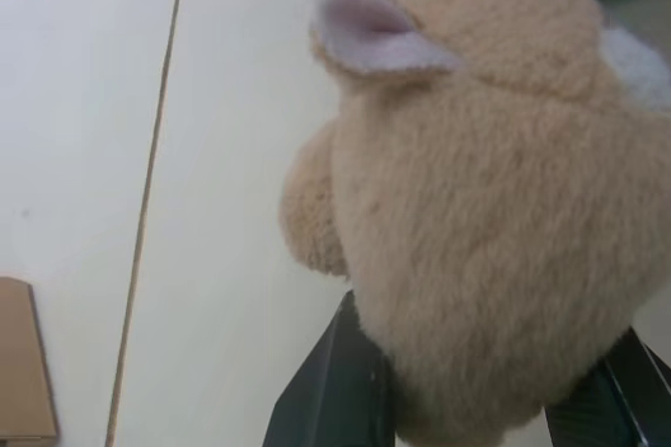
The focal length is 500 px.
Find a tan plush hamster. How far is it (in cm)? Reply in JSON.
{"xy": [508, 203], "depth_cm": 6.0}
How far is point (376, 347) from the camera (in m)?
0.07
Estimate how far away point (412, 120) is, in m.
0.07
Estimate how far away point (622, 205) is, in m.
0.06
